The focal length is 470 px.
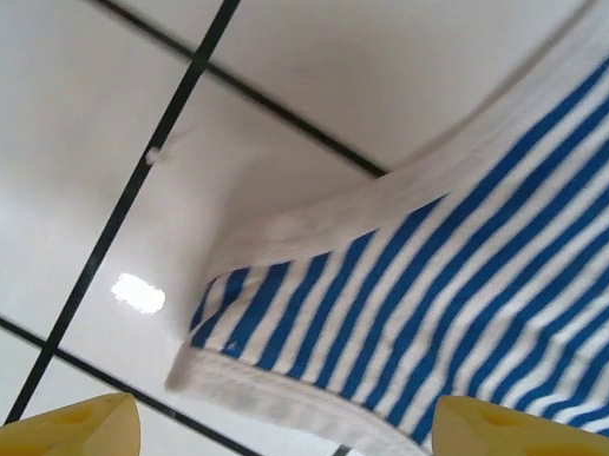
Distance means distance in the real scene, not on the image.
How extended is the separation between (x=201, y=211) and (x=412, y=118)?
2.55 inches

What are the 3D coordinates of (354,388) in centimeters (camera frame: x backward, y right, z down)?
(-14.8, 1.6, 5.1)

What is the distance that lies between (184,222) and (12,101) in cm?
5.8

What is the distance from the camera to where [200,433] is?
150 millimetres

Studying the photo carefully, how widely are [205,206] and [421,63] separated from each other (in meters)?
0.071

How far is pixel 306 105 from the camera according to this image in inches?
5.10

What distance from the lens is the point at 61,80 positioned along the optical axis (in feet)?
0.413

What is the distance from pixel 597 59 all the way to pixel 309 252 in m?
0.093

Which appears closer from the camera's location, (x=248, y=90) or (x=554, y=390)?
(x=248, y=90)

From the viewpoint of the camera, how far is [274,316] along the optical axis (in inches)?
5.58

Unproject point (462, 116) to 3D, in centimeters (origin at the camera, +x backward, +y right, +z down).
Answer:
(-13.2, 4.3, -3.1)

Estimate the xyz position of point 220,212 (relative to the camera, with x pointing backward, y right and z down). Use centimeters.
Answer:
(-13.5, -2.5, -0.4)

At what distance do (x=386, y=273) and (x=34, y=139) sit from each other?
109 millimetres

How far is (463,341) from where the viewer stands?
145mm

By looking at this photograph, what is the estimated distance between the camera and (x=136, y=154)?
5.15 inches

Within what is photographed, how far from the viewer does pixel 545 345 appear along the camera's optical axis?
146 millimetres

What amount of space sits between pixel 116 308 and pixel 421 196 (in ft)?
0.321

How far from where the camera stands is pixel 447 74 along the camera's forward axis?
5.09 inches

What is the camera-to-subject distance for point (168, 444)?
15.1 cm
